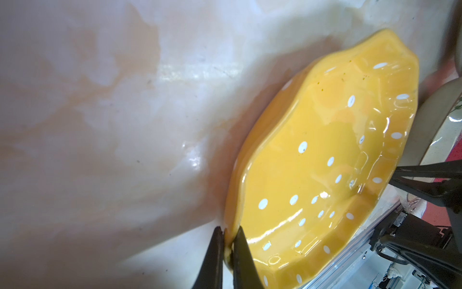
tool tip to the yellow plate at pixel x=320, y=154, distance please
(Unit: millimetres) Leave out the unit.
87
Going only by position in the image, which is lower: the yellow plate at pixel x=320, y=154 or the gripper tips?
the gripper tips
